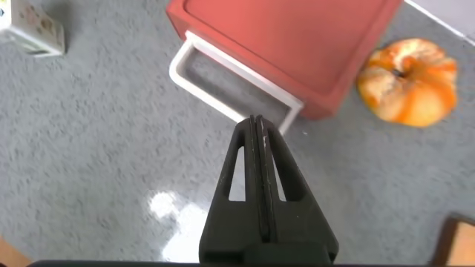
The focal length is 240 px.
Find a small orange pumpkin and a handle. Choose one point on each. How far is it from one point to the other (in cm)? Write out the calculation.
Small orange pumpkin: pixel (408, 70), depth ≈ 29.2 cm
Handle: pixel (222, 74), depth ≈ 31.4 cm
Gap in the image plane ≈ 22.9 cm
Depth gap = 31.4 - 29.2 = 2.2 cm
Straight-line distance = sqrt(gap in the image plane^2 + depth gap^2) = sqrt(22.9^2 + 2.2^2) = 23.0 cm
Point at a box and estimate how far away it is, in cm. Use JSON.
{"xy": [297, 37], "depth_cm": 23.8}
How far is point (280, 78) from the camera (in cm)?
23.3
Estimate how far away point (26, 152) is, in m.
0.312
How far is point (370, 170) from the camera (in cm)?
30.4
